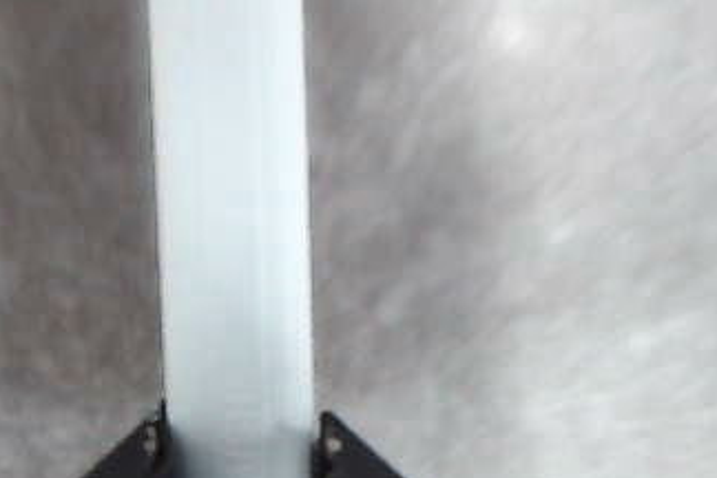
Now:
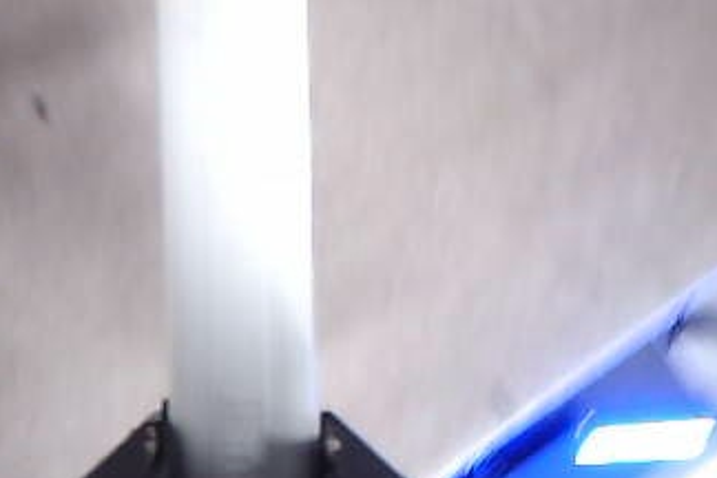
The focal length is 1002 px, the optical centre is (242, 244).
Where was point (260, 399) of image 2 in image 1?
moved
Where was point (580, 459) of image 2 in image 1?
out of view
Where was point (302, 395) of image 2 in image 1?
moved
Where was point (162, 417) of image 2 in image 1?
on the gripper
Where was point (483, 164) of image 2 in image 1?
out of view
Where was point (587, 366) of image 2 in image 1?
out of view
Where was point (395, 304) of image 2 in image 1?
out of view
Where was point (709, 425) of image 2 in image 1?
out of view
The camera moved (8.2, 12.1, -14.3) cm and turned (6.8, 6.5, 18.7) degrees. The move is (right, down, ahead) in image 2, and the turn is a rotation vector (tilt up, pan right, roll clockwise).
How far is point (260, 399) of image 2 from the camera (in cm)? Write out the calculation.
Same point in image 1: it moved, so can't triangulate
Depth by eye ≈ 11.5 cm
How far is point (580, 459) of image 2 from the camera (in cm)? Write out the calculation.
Same point in image 1: out of view, so can't triangulate
Depth by eye ≈ 29.9 cm
